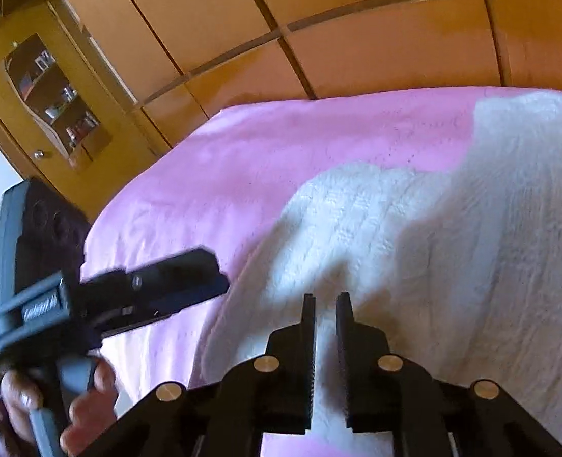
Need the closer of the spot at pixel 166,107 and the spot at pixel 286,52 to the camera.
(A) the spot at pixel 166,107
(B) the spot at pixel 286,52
B
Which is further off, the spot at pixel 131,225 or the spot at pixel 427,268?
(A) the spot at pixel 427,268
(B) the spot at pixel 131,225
B
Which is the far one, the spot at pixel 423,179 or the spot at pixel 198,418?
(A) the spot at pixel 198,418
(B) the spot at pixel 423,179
B
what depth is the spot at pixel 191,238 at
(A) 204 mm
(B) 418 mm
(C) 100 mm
B
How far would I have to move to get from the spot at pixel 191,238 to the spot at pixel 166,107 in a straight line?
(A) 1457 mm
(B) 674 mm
B
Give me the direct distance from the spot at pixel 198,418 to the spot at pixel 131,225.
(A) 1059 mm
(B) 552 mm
B
